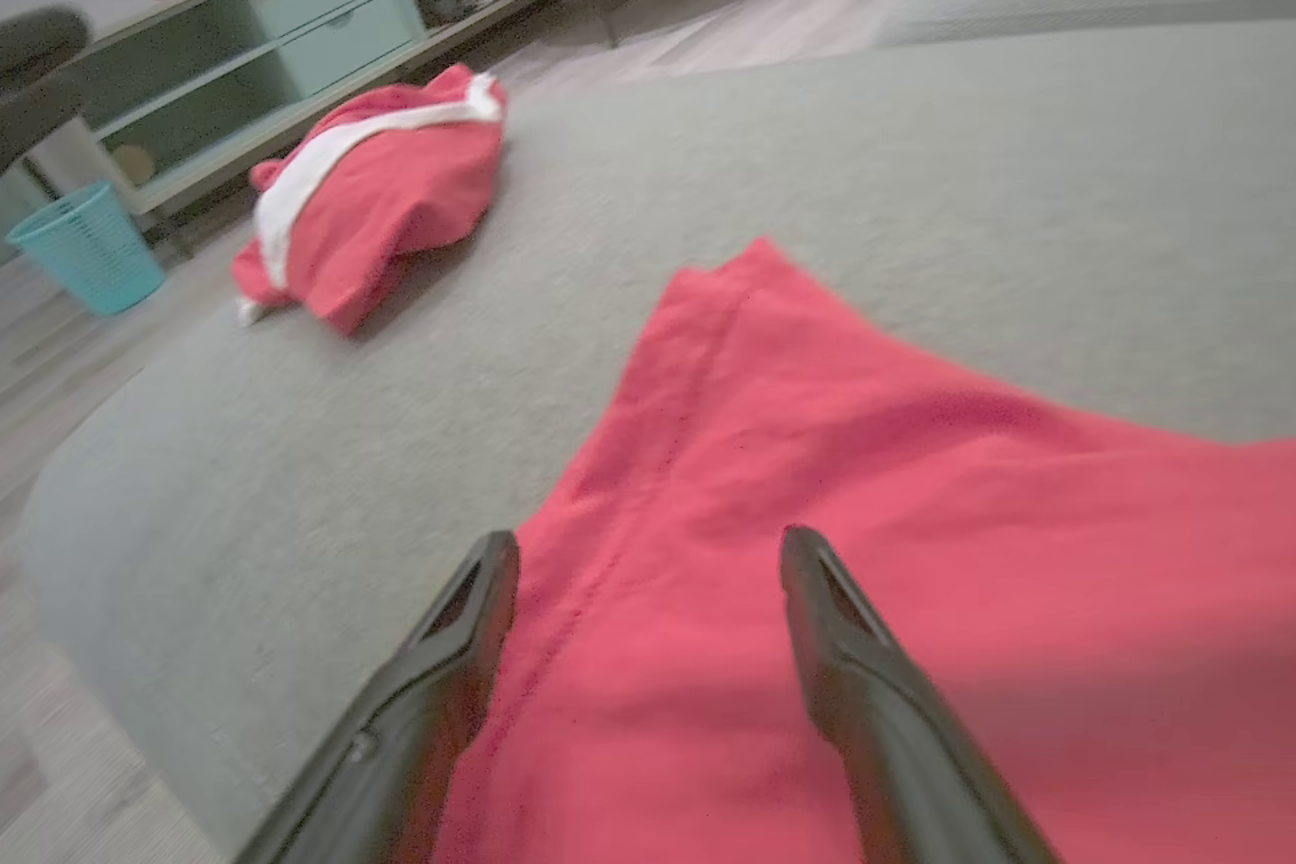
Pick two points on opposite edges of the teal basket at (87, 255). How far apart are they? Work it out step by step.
Actual size ≈ 22.4 cm
Opposite edges: (58, 284), (130, 216)
Size in the image = √((130 - 58)² + (284 - 216)²) = 99 px
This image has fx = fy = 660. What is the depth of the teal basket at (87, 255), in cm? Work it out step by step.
Depth = focal length × actual size / size in the image = 660 × 22.4 / 99 = 149.3 cm
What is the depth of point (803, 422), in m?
0.13
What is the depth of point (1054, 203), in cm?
19.5
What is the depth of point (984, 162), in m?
0.22
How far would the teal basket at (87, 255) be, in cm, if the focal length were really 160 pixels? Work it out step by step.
Depth = focal length × actual size / size in the image = 160 × 22.4 / 99 = 36.2 cm
